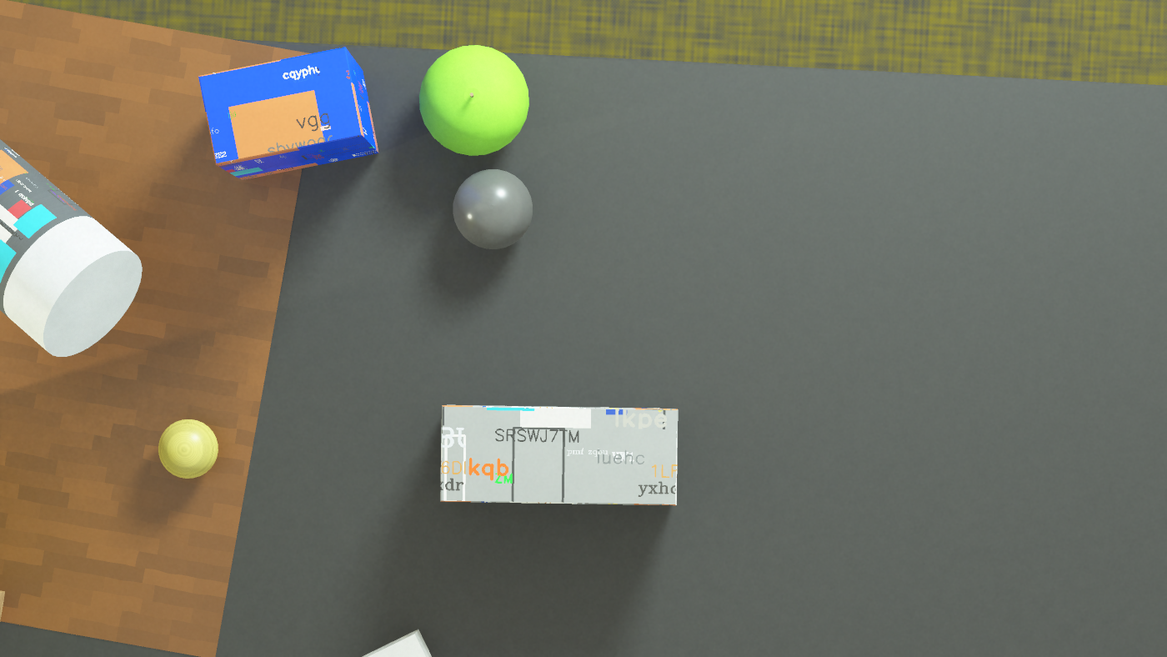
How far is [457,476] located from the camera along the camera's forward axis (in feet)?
7.30

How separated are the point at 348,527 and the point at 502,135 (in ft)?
1.01

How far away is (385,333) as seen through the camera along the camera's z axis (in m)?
2.33

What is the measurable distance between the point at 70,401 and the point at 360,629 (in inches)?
10.57

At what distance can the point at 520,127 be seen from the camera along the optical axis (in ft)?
7.50

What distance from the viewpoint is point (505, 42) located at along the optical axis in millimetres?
3084

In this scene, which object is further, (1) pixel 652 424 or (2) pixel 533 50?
(2) pixel 533 50

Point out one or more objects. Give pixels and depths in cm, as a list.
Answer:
- ball (493, 208): 226.9 cm

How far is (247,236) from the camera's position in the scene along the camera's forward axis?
232.7 centimetres

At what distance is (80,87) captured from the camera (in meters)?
2.33

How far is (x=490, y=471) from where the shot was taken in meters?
2.23

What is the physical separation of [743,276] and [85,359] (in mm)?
483

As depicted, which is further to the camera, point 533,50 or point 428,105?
point 533,50

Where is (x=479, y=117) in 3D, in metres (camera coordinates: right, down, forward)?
(-0.073, -0.149, 2.258)

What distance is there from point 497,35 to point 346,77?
3.042ft

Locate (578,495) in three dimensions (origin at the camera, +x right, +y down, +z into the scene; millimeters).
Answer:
(-4, 117, 2226)

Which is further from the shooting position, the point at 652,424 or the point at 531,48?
the point at 531,48

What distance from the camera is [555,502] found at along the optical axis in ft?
7.30
